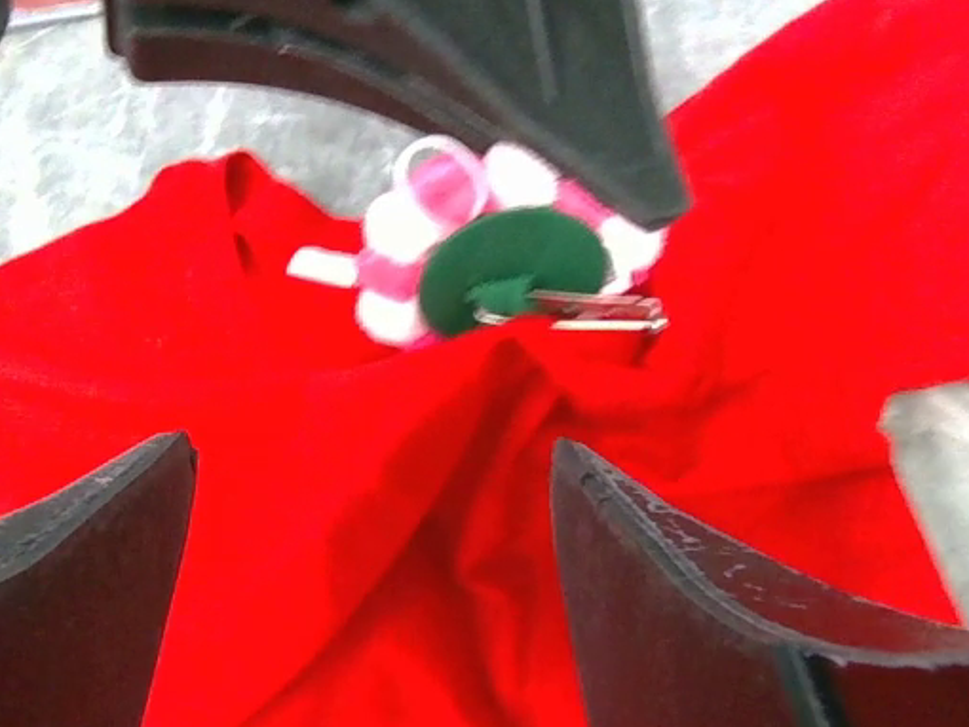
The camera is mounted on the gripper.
(1) Please say if the garment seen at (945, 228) is on the left or right of the tool.
Solution: right
(2) How far forward along the gripper's pointing direction does the garment sit relative to the gripper's fingertips?
Solution: ~10.4 centimeters
